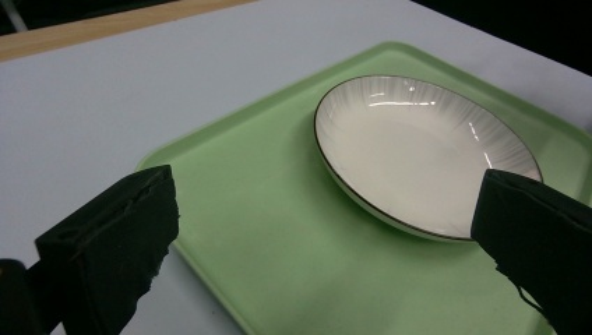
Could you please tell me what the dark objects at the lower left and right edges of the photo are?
The gripper's fingers
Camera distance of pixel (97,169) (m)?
approx. 0.222 metres
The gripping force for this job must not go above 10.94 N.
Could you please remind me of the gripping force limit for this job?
The gripping force limit is 10.94 N.
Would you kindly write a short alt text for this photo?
A shallow white dish with a dark rim sits on a light green tray between two black gripper fingers.
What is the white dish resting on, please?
A light green tray
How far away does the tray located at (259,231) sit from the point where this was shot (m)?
approx. 0.204 metres
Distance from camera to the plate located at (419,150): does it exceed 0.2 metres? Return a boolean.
true
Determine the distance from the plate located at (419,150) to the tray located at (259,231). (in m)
approx. 0.164 metres
